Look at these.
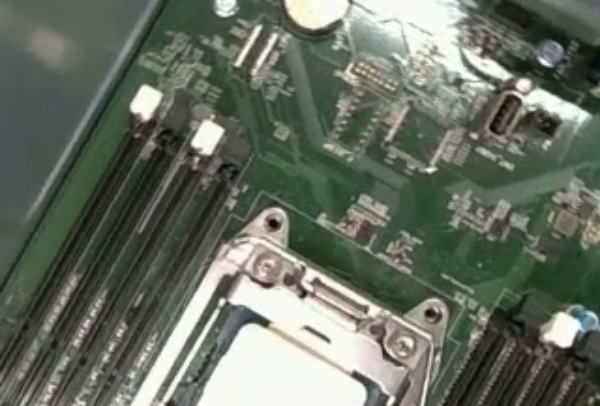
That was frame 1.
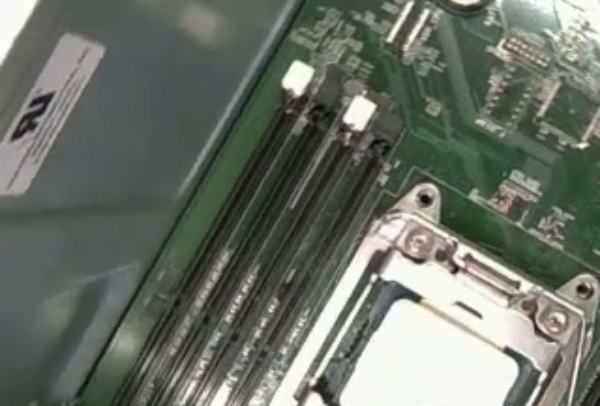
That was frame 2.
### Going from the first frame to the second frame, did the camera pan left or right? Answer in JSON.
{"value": "left"}

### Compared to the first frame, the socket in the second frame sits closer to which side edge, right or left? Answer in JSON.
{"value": "right"}

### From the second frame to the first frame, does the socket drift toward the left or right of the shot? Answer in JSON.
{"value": "left"}

